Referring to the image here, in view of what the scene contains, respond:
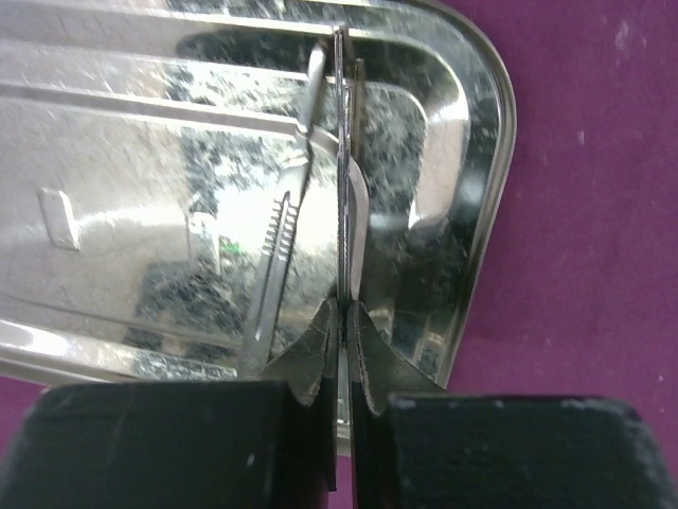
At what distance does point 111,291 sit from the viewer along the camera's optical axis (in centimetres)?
16.7

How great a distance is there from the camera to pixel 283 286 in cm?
15.0

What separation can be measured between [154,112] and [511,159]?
0.352ft

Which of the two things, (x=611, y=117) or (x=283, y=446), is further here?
(x=611, y=117)

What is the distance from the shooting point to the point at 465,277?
13.3 cm

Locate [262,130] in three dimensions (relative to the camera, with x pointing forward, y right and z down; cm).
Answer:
(12.4, -2.5, -3.9)

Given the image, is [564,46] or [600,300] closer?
[564,46]

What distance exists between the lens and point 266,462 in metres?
0.03

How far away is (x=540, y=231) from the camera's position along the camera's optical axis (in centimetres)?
12.3

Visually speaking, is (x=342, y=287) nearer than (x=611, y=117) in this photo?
No

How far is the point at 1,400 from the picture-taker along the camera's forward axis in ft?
0.71

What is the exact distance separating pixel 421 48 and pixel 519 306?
0.09m

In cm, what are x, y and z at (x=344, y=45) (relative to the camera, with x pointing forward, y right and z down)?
(10.9, -0.1, -5.7)

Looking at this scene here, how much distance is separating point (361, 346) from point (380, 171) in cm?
5.3

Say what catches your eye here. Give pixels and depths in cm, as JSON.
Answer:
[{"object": "slim silver serrated forceps", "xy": [342, 180], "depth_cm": 12.6}]

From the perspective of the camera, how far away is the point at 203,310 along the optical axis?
0.532 feet

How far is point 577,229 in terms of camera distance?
0.12 m
